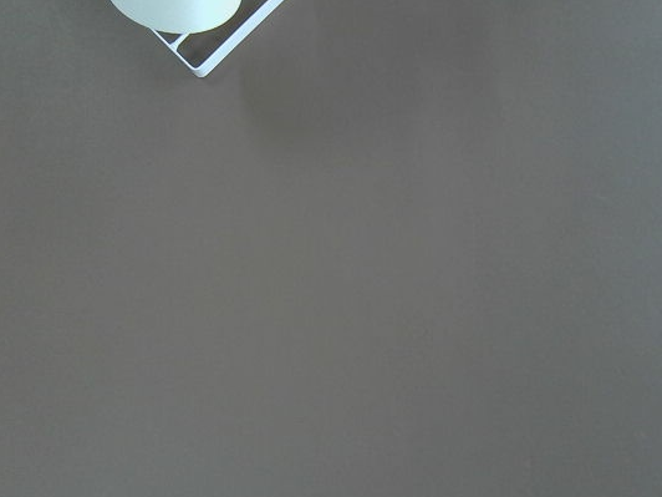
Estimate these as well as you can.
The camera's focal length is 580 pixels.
The distance from the camera to pixel column 339, row 472 is 386 mm.
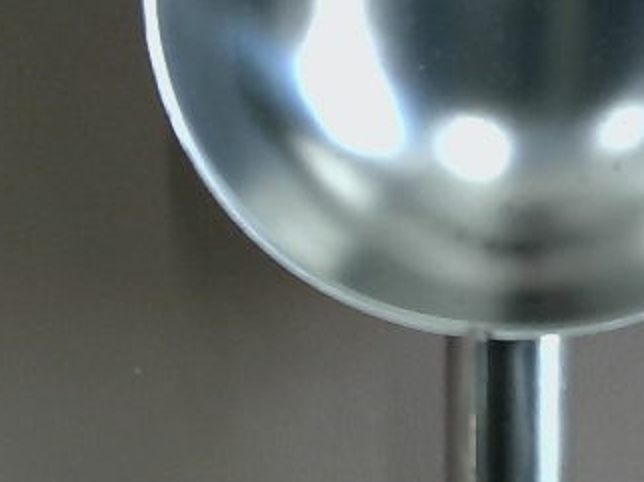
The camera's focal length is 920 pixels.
The distance from the camera to pixel column 511, row 229 is 134 mm.
